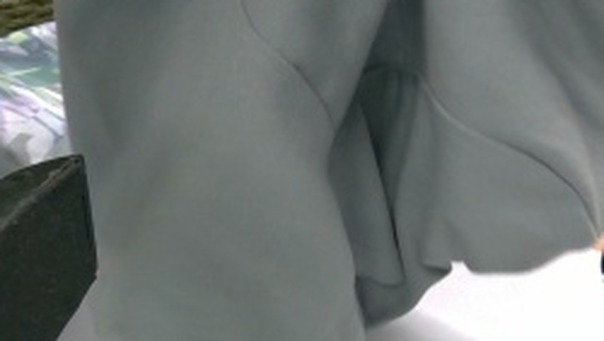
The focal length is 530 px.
Measured in 3D, the distance from the point at <419, 107> to the point at <481, 305> is 0.176 m.
Relative to the camera, the point at <47, 59> sits at a depth of 0.256 m.
The point at <194, 293> lies at a distance from the point at <47, 59> of about 0.151 m.
